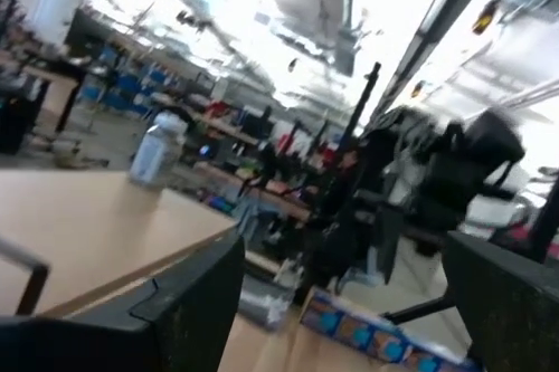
1. How long is the jar at (159, 154) at its longest point? Give it in centimeters. Just the number.
11.2
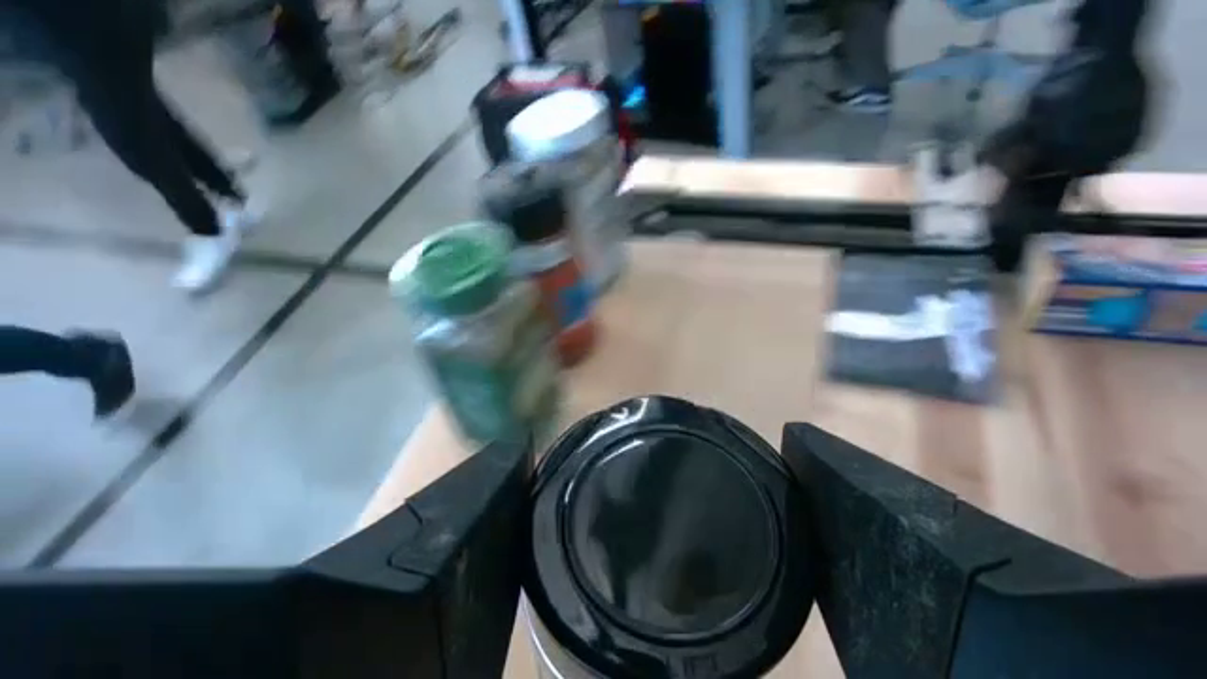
2. How long is the green-lidded jar at its longest point? Give it in centimeters. Just the number.
9.4
